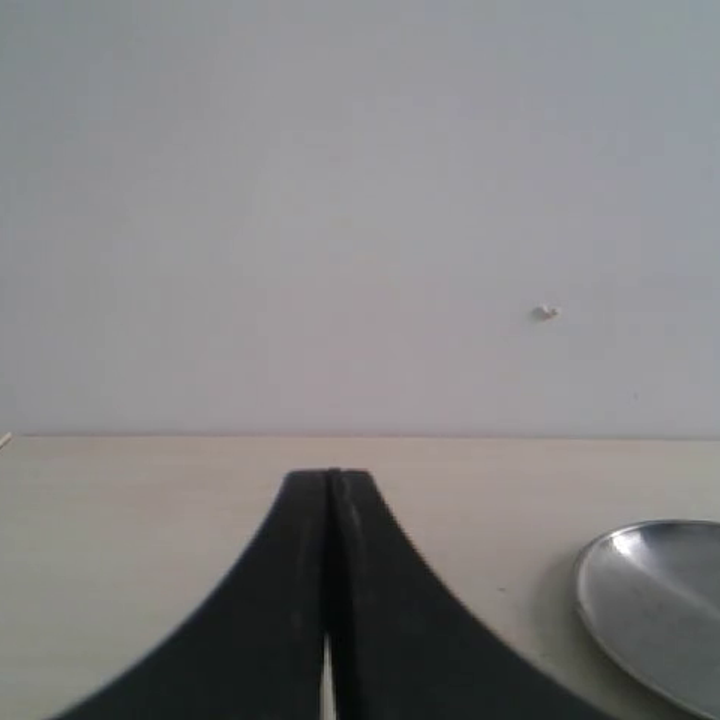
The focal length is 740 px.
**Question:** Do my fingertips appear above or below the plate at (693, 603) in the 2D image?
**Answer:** above

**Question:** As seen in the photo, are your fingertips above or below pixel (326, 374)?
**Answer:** below

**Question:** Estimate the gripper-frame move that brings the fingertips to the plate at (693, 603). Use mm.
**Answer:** right: 222 mm, down: 245 mm, forward: 265 mm

